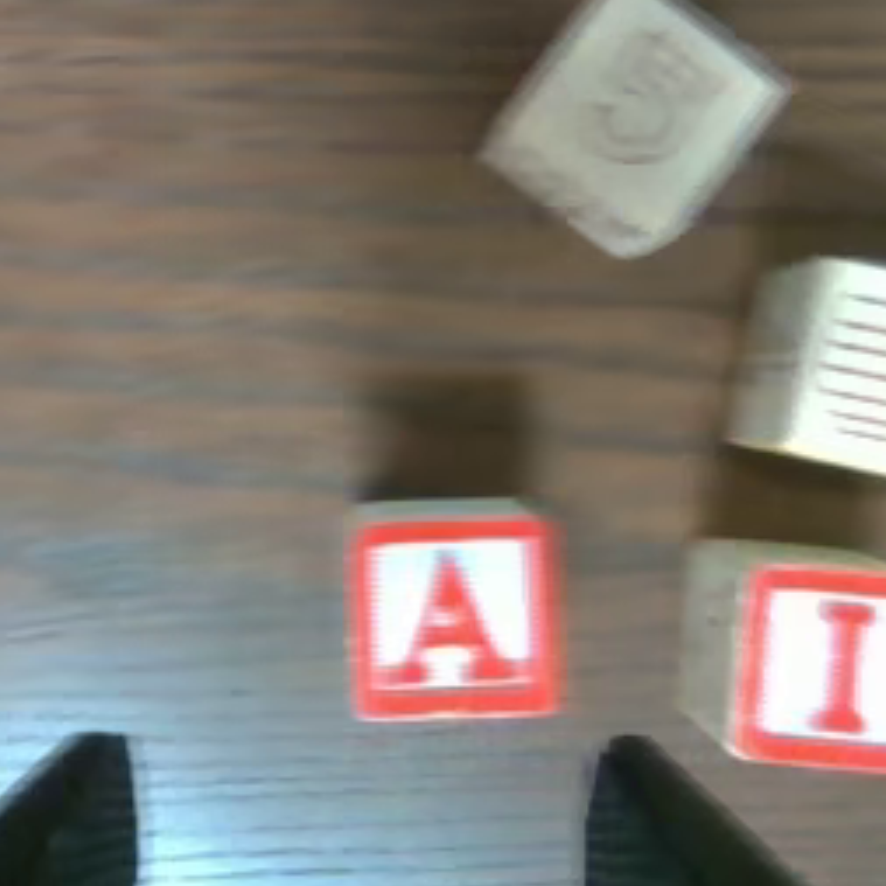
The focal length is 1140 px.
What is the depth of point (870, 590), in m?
0.170
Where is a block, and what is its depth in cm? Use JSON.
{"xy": [642, 106], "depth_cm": 17.0}
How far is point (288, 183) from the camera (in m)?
0.200
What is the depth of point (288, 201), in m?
0.200
